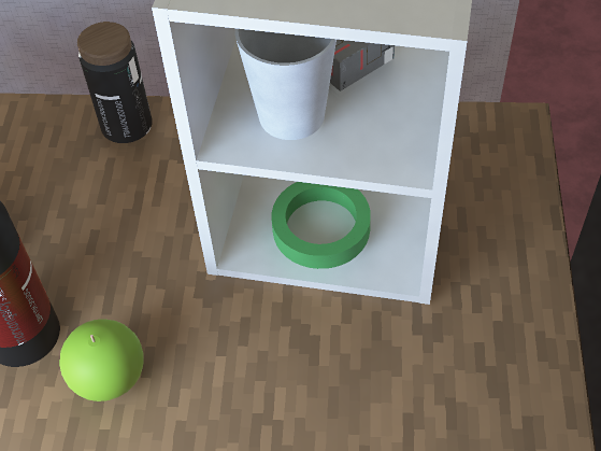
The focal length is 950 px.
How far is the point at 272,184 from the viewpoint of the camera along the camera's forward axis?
1.065 metres

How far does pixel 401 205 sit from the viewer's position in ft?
3.417

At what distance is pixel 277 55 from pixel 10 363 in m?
0.404

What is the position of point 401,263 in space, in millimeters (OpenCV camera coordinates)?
(107, 40, 996)

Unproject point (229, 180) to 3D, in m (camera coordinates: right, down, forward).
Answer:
(-0.075, -0.048, 1.005)

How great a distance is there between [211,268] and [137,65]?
0.245 m

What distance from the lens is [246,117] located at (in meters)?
0.888

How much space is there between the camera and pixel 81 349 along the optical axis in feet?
2.890

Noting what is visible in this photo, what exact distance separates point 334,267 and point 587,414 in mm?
292

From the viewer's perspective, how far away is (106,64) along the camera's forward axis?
1.019 metres

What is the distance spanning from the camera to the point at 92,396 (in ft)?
2.917

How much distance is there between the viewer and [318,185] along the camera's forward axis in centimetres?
103.1

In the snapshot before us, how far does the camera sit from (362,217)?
1003 millimetres

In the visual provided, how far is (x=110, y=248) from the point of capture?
1.035 m

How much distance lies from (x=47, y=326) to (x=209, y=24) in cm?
38.0

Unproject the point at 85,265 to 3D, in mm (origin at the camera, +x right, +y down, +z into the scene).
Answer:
(-231, 43, 1023)
